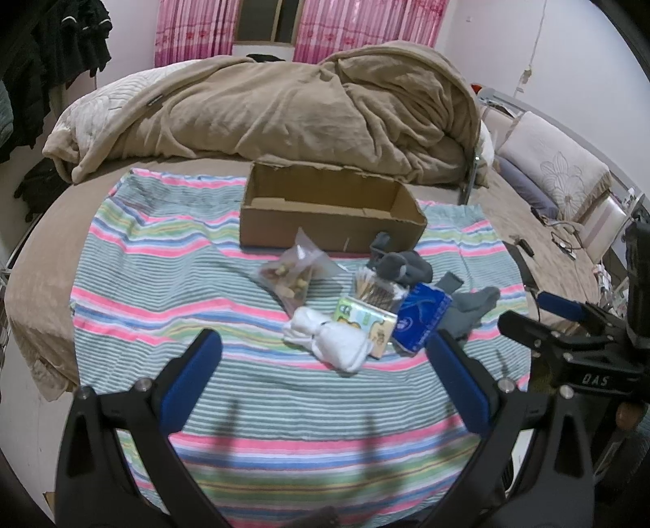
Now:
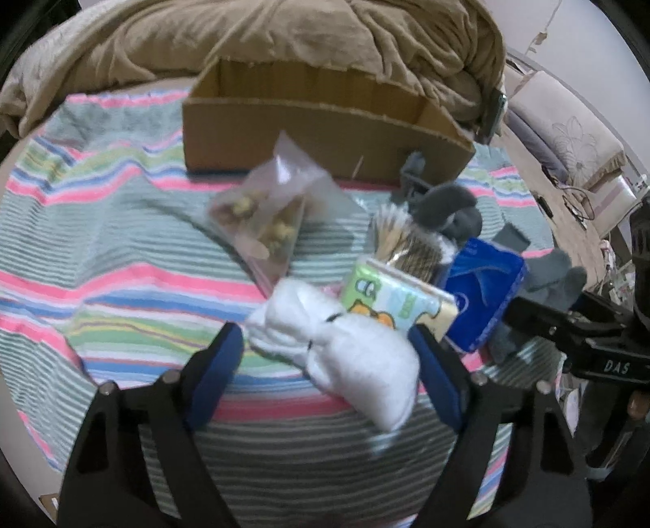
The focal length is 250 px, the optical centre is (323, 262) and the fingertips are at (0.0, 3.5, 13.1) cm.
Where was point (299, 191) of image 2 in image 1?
[309, 263]
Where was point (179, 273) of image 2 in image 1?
[243, 305]
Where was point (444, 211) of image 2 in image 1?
[394, 269]
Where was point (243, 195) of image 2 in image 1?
[281, 264]
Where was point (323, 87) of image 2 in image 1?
[326, 182]
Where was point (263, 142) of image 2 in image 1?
[288, 232]
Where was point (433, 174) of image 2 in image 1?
[399, 243]
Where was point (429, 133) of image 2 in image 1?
[390, 219]
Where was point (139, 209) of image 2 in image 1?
[214, 267]
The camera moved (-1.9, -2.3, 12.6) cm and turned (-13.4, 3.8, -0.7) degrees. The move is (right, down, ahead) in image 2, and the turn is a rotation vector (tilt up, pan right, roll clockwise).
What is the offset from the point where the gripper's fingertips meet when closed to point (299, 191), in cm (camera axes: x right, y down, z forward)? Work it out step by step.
Same point in image 1: (309, 263)
Lens distortion: too large to triangulate
Depth by eye ≈ 12.3 cm
Right of the camera = (x - centre x) × depth / focal length = (299 - 323) × 12.3 / 250 = -1.2 cm
Down from the camera = (y - centre y) × depth / focal length = (191 - 262) × 12.3 / 250 = -3.5 cm
From the fingertips = (right, down, depth) - fingertips = (-1.2, -3.5, 12.3) - (0.0, 3.5, 13.1) = (-1.2, -7.0, -0.8) cm
Between the fingers? no
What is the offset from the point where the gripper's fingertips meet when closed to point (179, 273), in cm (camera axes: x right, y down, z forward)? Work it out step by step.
Same point in image 1: (243, 305)
Lens distortion: too large to triangulate
Depth by eye ≈ 13.2 cm
Right of the camera ≈ -8.6 cm
Down from the camera ≈ 0.7 cm
From the fingertips = (right, down, depth) - fingertips = (-8.6, 0.7, 13.2) - (0.0, 3.5, 13.1) = (-8.6, -2.8, 0.1) cm
Between the fingers? no
